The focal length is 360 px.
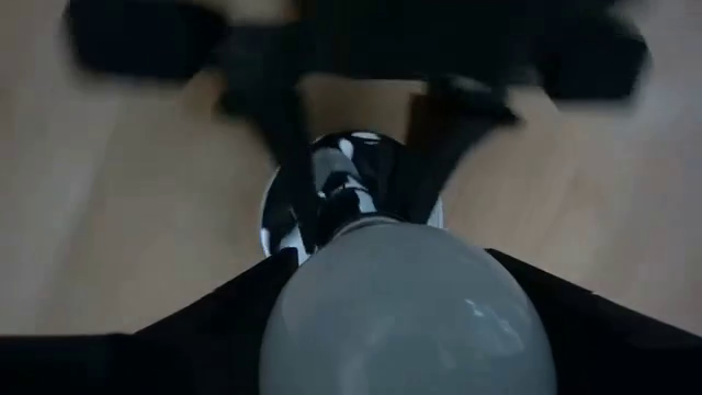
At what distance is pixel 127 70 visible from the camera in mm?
97

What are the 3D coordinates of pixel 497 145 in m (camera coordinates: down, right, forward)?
(-0.033, 0.087, 0.216)

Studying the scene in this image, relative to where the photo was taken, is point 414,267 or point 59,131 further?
point 59,131

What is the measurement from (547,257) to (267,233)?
17.6 centimetres

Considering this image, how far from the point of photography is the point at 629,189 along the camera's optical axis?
23.7cm

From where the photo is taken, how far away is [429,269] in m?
0.07

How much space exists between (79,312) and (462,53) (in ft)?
0.67

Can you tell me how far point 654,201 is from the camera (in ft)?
0.80

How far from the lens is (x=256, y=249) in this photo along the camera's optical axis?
0.19 meters

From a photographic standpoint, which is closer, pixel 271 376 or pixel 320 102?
pixel 271 376

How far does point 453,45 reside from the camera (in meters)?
0.07

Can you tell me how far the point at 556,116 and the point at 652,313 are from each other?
159mm

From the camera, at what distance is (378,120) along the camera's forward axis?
0.658 ft

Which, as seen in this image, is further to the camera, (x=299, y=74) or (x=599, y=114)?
(x=599, y=114)

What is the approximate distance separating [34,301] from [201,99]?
124 mm

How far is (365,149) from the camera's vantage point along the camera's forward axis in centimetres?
18.7

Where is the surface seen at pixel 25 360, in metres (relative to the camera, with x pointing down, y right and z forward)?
(0.016, -0.034, 0.036)

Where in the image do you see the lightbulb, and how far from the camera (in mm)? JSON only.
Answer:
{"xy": [406, 313], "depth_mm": 64}
